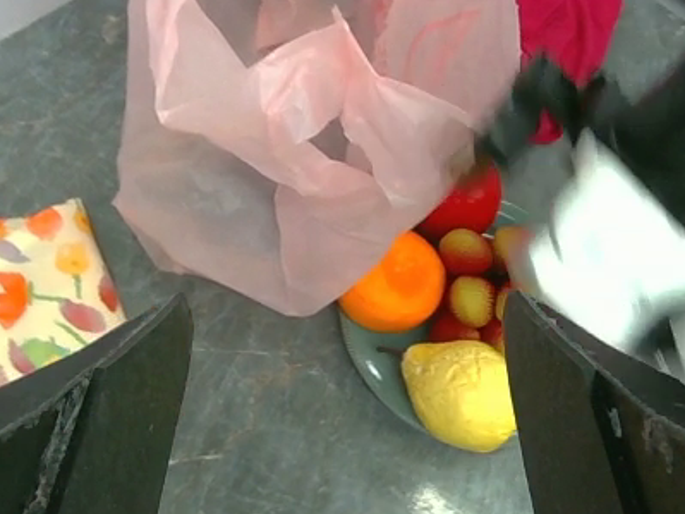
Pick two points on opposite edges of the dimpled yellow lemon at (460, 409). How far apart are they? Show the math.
True span: about 7.0 cm
Edge pixels: (449, 342), (467, 449)
Span in the image = sqrt((467 - 449)^2 + (449 - 342)^2) = 109 px
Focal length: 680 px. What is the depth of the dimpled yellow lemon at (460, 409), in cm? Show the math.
Depth = focal length * true span / span in the image = 680 * 7.0 / 109 = 43.7 cm
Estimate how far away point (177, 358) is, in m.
0.137
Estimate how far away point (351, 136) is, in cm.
32.8
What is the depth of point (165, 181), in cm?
49.8
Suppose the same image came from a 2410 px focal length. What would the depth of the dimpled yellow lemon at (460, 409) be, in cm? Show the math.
Depth = focal length * true span / span in the image = 2410 * 7.0 / 109 = 154.8 cm
